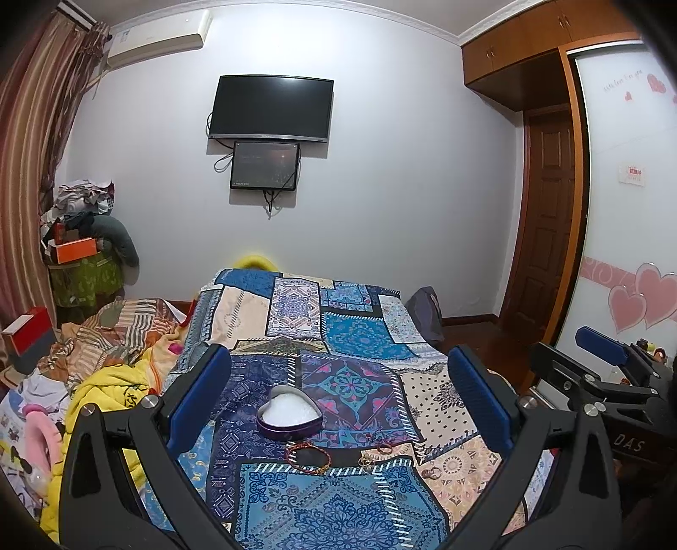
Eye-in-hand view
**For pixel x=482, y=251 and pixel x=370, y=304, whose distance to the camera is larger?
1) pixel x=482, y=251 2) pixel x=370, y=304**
1

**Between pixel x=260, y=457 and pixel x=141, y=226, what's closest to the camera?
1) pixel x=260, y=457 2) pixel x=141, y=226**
1

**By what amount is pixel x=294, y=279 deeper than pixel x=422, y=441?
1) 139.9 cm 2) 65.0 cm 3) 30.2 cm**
2

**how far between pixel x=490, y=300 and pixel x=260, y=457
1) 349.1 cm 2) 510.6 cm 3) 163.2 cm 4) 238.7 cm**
4

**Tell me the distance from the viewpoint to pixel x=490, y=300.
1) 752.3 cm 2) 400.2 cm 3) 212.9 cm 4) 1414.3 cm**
3

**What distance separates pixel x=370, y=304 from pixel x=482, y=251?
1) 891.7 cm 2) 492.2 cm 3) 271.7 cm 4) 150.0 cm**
4

